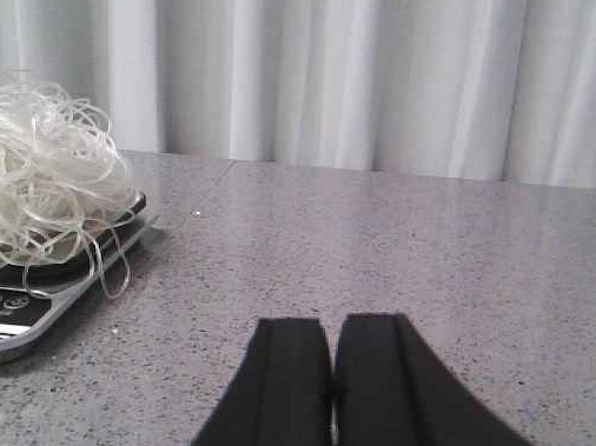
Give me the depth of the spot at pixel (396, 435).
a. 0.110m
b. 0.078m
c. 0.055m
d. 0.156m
b. 0.078m

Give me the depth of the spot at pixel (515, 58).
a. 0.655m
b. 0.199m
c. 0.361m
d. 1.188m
a. 0.655m

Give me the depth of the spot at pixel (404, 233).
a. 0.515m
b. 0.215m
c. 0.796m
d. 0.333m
a. 0.515m

